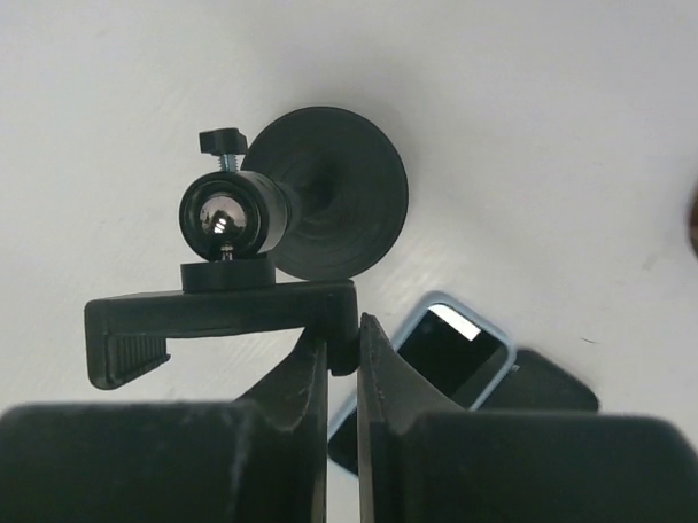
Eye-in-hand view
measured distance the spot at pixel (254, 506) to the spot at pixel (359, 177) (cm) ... 25.7
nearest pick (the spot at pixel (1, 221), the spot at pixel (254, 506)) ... spot at pixel (254, 506)
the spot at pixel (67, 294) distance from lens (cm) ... 31.9
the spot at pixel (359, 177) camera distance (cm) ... 28.6
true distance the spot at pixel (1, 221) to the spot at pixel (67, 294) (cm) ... 6.5
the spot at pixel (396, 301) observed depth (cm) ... 31.6
